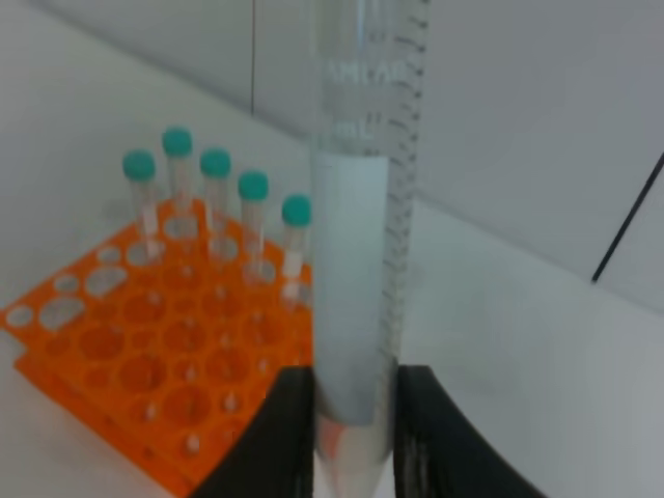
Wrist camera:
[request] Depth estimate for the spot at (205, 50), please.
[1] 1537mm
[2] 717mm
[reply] [2]
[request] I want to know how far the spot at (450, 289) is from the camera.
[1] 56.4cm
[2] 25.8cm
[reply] [1]
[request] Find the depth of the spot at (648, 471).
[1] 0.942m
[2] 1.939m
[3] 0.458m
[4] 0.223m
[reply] [3]
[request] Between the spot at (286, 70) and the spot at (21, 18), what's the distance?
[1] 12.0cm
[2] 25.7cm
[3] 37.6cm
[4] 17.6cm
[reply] [3]
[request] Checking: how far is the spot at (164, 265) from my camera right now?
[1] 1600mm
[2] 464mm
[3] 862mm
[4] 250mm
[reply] [2]
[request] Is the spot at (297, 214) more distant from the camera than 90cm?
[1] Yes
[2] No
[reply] [2]
